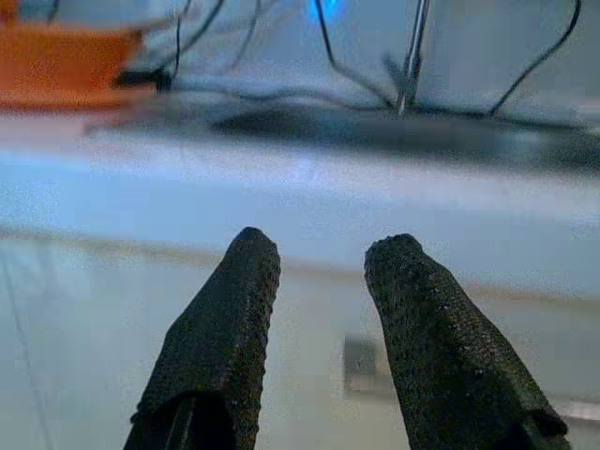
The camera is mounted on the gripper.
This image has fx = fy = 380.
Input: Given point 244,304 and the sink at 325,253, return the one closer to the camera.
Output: Point 244,304
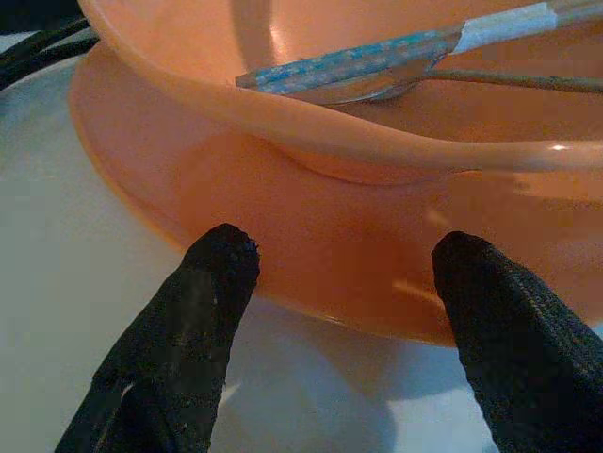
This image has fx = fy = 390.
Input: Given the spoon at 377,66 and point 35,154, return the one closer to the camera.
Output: The spoon at 377,66
